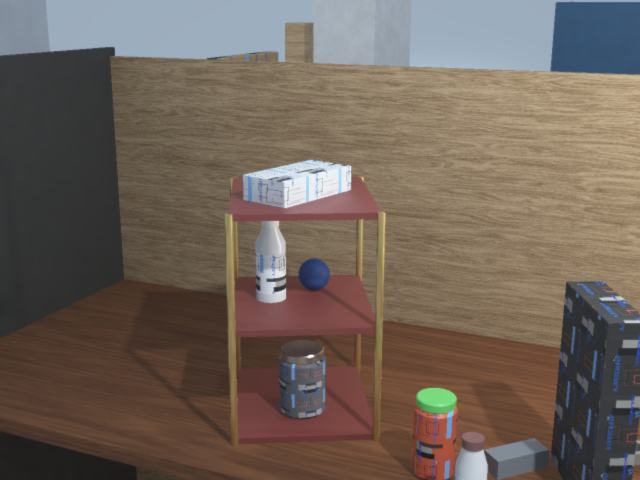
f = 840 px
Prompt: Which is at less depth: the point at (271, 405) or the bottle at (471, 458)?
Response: The nearer one is the bottle at (471, 458).

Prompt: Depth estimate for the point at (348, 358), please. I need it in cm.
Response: Its depth is about 169 centimetres.

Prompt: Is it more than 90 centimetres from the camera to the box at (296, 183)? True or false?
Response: true

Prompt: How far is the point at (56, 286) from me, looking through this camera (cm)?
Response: Somewhere near 193 centimetres.

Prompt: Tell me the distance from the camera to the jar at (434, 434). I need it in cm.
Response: The camera is 123 centimetres from the jar at (434, 434).

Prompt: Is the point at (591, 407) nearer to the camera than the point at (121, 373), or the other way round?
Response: The point at (591, 407).

